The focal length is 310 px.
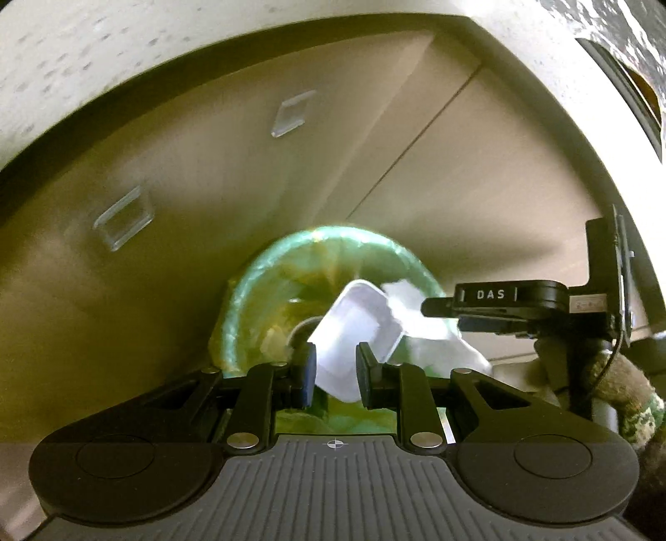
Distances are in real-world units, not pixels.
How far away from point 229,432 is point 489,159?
1.015 feet

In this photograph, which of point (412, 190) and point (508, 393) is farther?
point (412, 190)

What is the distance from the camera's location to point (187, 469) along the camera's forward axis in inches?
1.85

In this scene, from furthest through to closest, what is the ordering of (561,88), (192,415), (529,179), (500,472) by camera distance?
(529,179) → (561,88) → (192,415) → (500,472)

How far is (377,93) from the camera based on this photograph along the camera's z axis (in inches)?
9.39

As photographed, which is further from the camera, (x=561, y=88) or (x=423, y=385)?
(x=561, y=88)

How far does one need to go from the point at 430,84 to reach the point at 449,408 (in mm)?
278

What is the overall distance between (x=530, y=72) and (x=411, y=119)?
0.138 m

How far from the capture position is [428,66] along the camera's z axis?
22.9 cm

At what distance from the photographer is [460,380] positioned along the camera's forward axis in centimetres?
8.3

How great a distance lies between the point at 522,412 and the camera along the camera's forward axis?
6.1cm

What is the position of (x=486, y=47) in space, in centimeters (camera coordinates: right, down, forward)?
(12.6, -18.5, 17.8)

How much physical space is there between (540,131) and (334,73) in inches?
7.29

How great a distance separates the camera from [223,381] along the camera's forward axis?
88mm

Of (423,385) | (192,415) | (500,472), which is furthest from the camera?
(423,385)

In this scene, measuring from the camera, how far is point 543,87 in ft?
0.558

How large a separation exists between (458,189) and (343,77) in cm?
19.3

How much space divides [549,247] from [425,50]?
0.798ft

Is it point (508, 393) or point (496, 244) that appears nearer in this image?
point (508, 393)

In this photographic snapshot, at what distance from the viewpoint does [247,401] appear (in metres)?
0.075

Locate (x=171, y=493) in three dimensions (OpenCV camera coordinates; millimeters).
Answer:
(-29, 40, 40)

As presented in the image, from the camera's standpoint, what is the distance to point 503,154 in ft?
0.820

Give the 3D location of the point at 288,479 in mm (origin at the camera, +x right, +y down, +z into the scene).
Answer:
(-8, 38, 48)
